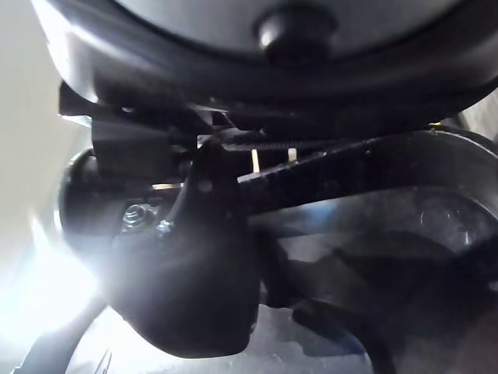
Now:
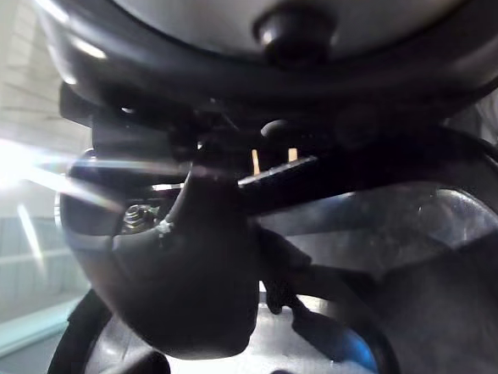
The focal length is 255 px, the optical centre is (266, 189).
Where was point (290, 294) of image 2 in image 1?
moved
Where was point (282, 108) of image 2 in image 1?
on the gripper
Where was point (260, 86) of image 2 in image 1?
on the gripper
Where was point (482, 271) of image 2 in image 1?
moved
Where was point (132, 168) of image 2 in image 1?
moved
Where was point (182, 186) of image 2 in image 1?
moved
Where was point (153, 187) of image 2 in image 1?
moved
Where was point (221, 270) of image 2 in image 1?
on the gripper
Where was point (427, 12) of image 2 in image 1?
on the gripper
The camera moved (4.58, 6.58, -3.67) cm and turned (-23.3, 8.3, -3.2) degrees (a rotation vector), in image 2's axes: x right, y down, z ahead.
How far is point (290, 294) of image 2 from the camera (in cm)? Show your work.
Same point in image 1: it moved, so can't triangulate
Depth ≈ 9.1 cm
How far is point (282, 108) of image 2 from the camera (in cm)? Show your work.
Same point in image 1: it moves with the camera, so can't triangulate
Depth ≈ 5.0 cm
